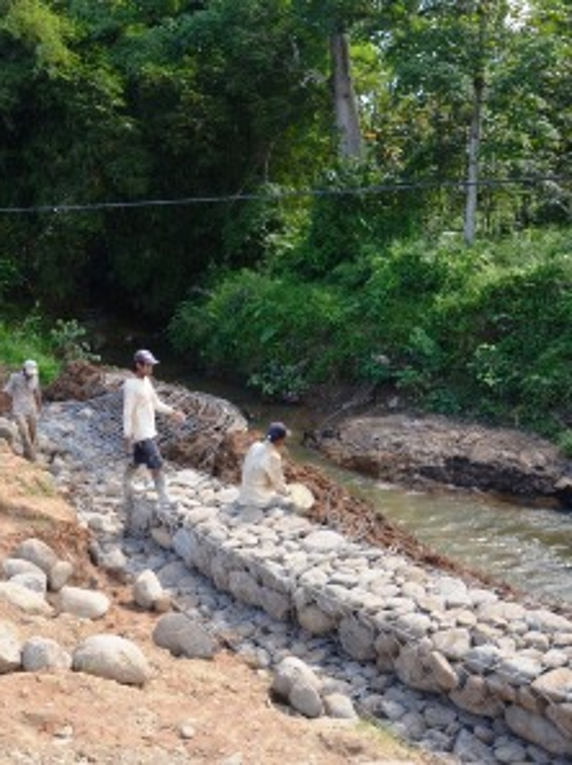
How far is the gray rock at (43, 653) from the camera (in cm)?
760.2
